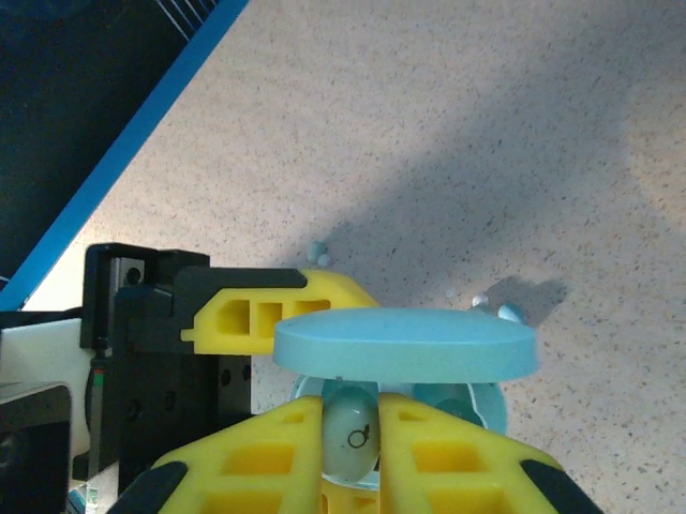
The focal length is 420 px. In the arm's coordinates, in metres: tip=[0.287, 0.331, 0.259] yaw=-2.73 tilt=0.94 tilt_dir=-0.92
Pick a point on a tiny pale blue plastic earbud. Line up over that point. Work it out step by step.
Tiny pale blue plastic earbud: at (351, 431)
Going straight down, the gripper lands at: (350, 417)
Error right in the image ≈ 0.002 m
Error up in the image ≈ -0.003 m
Image right, in the arm's axes = (cos(yaw), sin(yaw)) = (cos(-2.73), sin(-2.73)) = (-0.916, -0.400)
Image up, in the arm's axes = (-sin(yaw), cos(yaw)) = (0.400, -0.916)
Move = error right × image right + error up × image up = 0.002 × (-0.916, -0.400) + (-0.003) × (0.400, -0.916) = (-0.003, 0.002) m
Target = tip + move = (0.287, 0.331) + (-0.003, 0.002) = (0.284, 0.333) m
Length of the move = √((-0.003)² + 0.002²) = 0.004 m
Lined up before the move (within 0.02 m)? 0.004 < 0.02, so yes
